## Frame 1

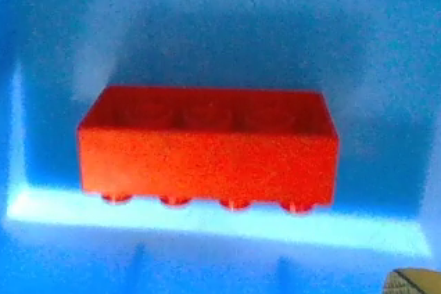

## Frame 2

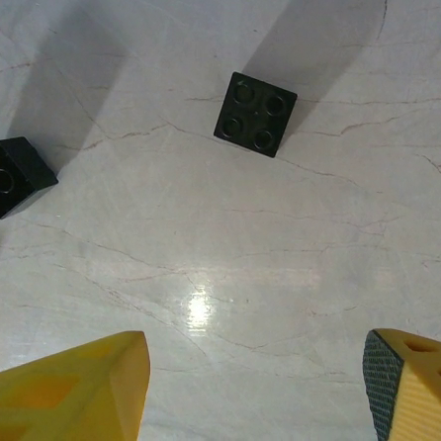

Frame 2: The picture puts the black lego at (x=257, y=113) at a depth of 0.18 meters.
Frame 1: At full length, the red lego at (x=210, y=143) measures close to 0.06 meters.
